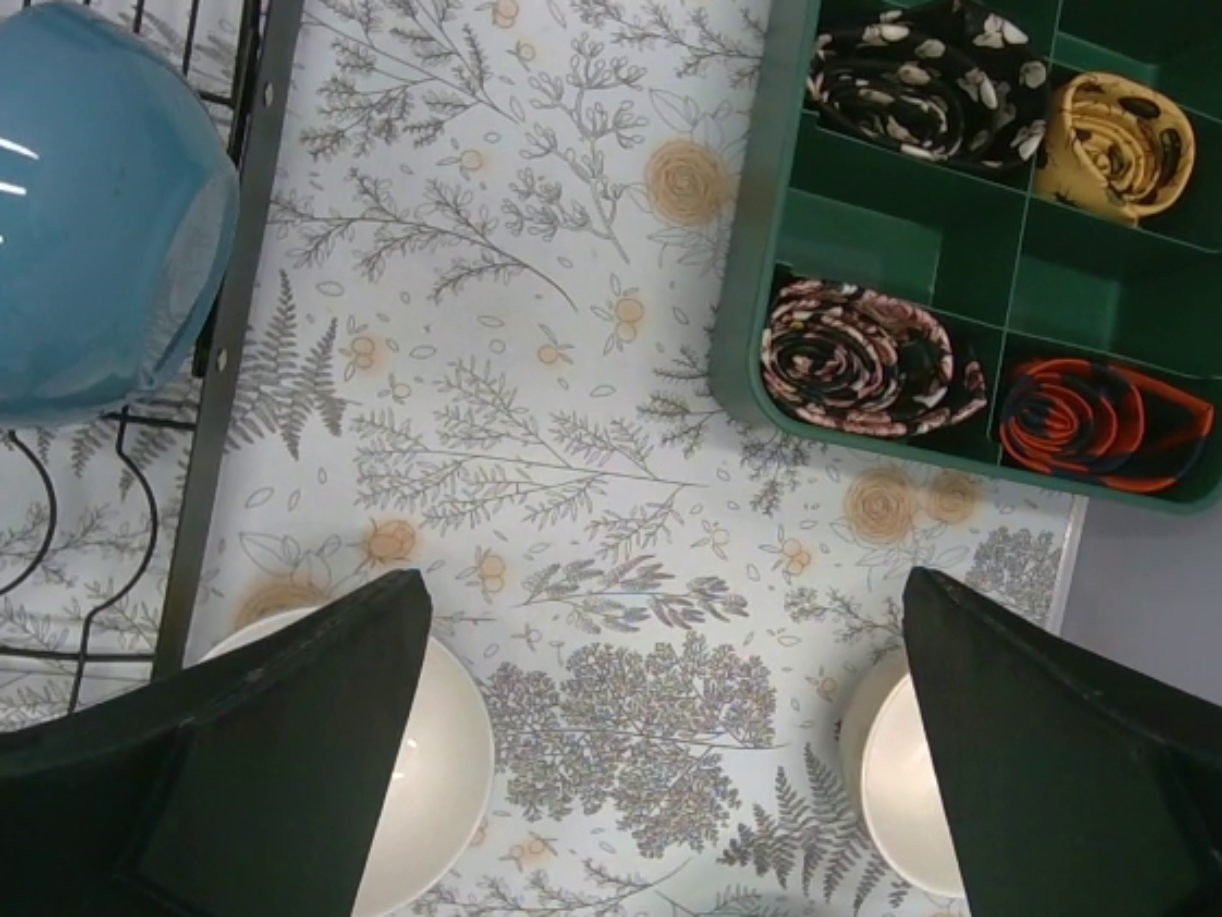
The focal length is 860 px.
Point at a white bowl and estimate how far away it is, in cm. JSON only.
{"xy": [891, 778], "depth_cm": 42.8}
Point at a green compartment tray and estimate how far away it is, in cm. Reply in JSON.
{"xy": [1190, 31], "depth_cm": 41.8}
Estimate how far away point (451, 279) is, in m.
0.370
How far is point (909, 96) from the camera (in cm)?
37.9
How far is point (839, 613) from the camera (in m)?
0.423
